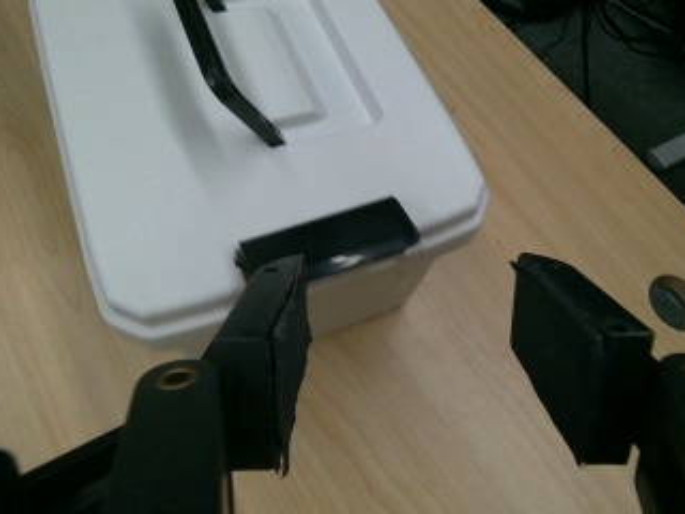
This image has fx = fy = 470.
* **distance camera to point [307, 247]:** 18.1 cm
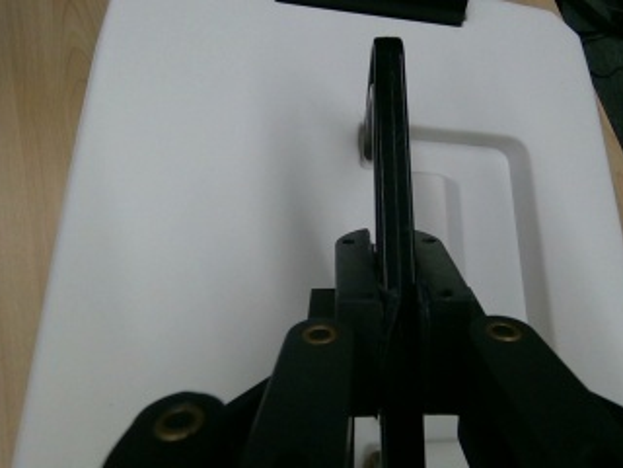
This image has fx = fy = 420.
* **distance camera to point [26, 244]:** 31.5 cm
